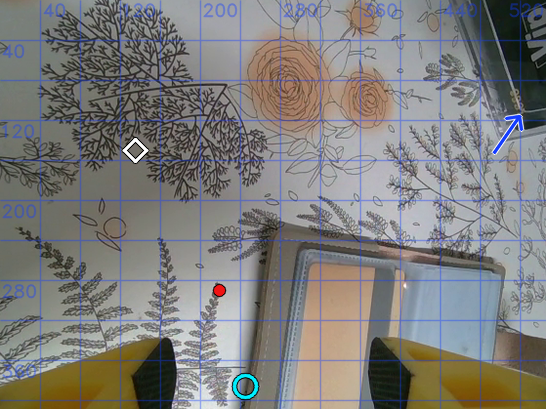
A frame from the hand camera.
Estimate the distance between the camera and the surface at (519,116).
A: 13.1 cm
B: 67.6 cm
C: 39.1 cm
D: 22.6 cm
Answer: D
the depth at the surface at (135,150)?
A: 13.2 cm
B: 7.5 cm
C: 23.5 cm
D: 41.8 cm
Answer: A
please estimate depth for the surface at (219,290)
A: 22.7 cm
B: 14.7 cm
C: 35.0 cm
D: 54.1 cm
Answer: B
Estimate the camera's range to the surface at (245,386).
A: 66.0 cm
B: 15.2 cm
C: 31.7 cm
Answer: B
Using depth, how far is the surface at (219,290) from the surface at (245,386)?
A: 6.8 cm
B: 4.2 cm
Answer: B
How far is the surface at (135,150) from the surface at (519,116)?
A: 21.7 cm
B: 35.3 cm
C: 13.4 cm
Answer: A
